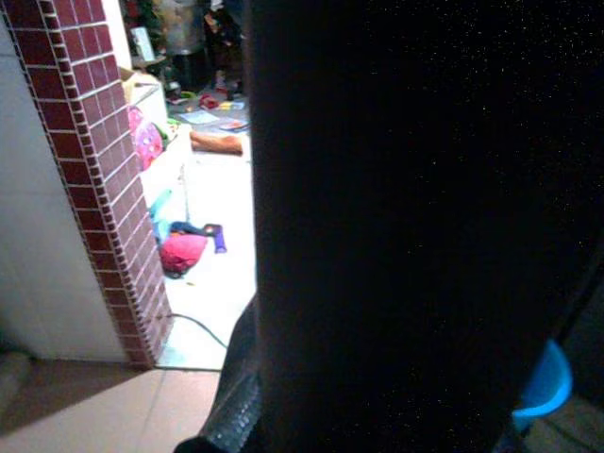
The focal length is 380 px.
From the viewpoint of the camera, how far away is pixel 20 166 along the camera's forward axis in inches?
26.84

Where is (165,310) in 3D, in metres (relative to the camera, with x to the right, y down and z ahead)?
(-0.367, 0.238, 1.038)

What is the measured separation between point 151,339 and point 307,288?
98.9cm

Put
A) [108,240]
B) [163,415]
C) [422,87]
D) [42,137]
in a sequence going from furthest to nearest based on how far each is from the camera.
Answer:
1. [163,415]
2. [108,240]
3. [42,137]
4. [422,87]

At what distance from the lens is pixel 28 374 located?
3.076 feet

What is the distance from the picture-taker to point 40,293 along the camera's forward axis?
856mm

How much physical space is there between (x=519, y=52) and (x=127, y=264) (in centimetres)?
86.3

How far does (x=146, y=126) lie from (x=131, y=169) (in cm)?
26.8

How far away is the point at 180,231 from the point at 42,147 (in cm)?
75.8

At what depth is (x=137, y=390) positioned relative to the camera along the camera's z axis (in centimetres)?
91.5

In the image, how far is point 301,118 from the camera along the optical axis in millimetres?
53

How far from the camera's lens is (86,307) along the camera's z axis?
0.868m

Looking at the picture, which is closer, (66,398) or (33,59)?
(33,59)

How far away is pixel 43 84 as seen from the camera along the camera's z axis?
1.944 ft

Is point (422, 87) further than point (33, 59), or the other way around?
point (33, 59)

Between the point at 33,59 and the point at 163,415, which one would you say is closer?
the point at 33,59

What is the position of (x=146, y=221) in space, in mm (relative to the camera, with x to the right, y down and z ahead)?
(-361, -2, 897)

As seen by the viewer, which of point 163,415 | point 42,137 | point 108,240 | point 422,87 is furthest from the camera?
point 163,415

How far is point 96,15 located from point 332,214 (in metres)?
0.791

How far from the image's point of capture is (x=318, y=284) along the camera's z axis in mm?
61

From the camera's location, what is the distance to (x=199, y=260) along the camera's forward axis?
1322mm

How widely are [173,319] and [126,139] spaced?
53.8cm

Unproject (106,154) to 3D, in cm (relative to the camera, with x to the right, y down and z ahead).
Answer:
(-35.8, -12.5, 70.3)
